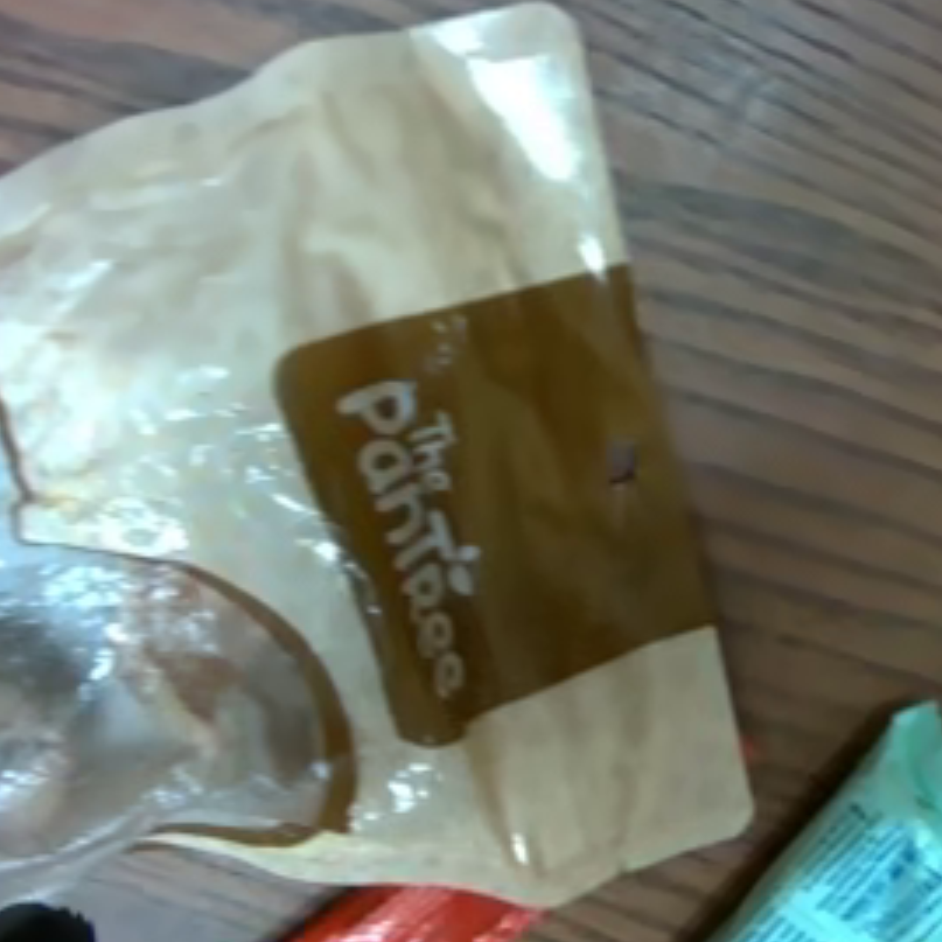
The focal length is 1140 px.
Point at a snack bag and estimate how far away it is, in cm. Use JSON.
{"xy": [316, 369], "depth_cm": 17.5}
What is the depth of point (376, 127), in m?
0.18
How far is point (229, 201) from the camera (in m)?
0.17
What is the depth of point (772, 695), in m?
0.23
